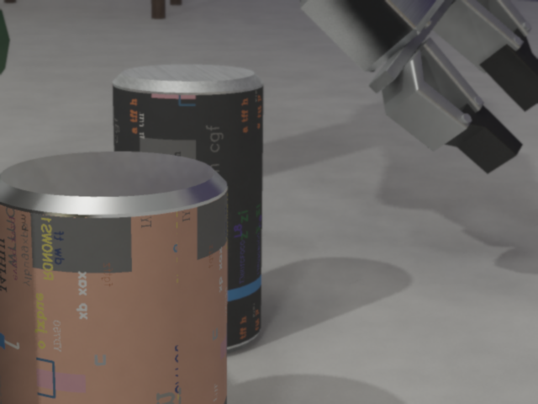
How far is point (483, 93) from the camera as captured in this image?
4.220 ft

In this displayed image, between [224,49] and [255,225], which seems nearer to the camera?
[255,225]

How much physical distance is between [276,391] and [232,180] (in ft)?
0.30

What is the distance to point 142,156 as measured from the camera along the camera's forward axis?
1.234 ft

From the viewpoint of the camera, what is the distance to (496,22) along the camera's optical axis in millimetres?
568

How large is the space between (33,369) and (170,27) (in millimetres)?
1751

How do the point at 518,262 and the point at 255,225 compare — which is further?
the point at 518,262

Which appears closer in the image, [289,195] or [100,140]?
[289,195]

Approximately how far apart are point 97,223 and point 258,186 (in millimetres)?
184

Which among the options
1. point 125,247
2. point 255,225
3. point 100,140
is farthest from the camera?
point 100,140

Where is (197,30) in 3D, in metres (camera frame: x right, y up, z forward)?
(-0.125, 0.301, 1.987)

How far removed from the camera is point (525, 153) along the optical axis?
95.2 cm

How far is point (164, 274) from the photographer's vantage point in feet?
1.08

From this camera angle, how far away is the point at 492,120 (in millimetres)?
540

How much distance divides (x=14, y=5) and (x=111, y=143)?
1.65 metres

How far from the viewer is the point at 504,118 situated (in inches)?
44.30

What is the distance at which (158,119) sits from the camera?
46.8 centimetres

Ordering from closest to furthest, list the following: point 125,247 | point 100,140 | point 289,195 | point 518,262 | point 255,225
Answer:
point 125,247
point 255,225
point 518,262
point 289,195
point 100,140

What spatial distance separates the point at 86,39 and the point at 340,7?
1339 mm

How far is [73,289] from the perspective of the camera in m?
0.32

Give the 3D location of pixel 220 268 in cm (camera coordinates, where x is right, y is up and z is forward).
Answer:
(-1.5, -2.0, 34.9)

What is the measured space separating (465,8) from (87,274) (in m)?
0.31

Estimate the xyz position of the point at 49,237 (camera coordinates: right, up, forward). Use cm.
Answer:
(-6.2, -1.0, 32.1)
